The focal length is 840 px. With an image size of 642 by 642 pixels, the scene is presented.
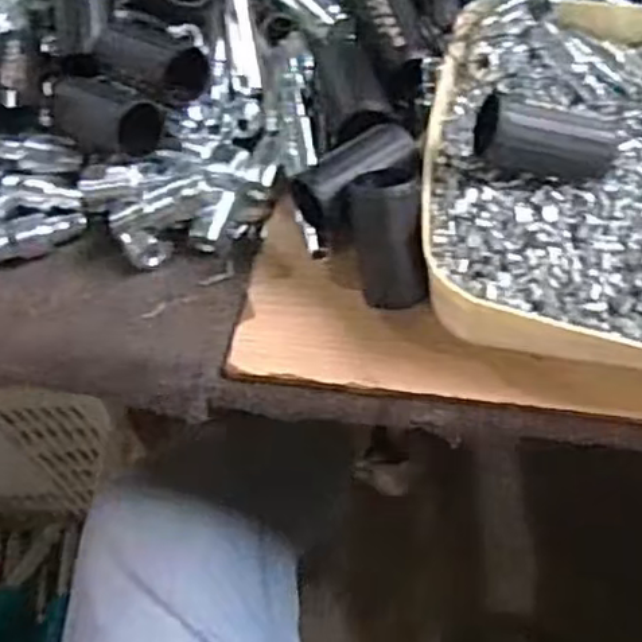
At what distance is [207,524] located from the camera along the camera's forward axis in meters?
0.560

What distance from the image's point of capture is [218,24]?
49.1 centimetres

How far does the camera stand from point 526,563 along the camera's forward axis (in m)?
0.924

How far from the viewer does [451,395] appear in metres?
0.397

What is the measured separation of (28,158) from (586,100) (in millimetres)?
309

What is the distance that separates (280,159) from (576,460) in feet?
1.945

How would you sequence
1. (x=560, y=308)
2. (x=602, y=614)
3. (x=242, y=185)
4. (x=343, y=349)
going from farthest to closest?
1. (x=602, y=614)
2. (x=242, y=185)
3. (x=343, y=349)
4. (x=560, y=308)

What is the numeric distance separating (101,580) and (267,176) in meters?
0.254

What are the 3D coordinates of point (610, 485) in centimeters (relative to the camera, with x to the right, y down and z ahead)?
(30.7, 17.3, 89.6)

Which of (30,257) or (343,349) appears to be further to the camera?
(30,257)

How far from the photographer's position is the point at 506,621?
3.001 ft

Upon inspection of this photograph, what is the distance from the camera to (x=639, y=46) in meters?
0.457

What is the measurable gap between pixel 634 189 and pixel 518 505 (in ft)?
1.982

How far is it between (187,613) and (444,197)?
0.285 metres

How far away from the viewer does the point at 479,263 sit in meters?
0.374

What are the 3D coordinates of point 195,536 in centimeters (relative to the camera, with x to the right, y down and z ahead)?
(-7.6, 13.1, 54.9)

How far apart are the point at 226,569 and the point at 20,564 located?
473 millimetres

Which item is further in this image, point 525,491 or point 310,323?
point 525,491

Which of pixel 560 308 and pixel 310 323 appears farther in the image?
pixel 310 323

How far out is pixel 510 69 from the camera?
45.1cm

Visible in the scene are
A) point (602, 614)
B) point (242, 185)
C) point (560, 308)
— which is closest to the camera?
point (560, 308)

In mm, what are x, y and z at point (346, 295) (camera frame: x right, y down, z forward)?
(13, -14, 431)

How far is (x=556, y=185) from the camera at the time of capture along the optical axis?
395 millimetres
